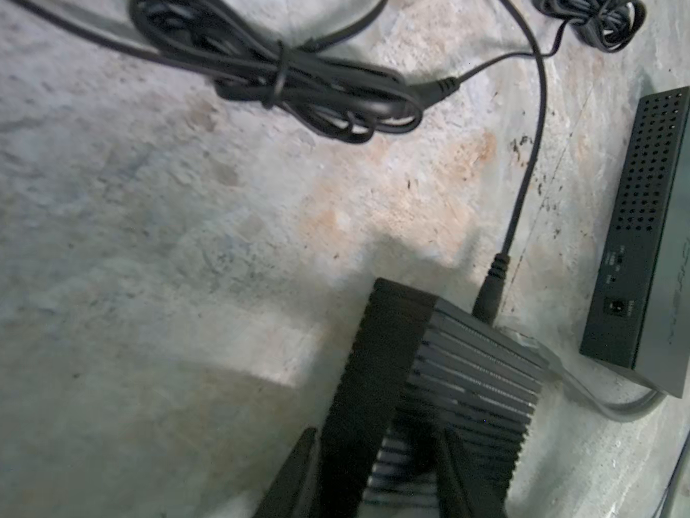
Moving straight along its axis, the tool tip reaches the level of the perforated black box at (639, 335) after 79 mm.
The off-center distance of the perforated black box at (639, 335) from the gripper centerline is 141 mm right.
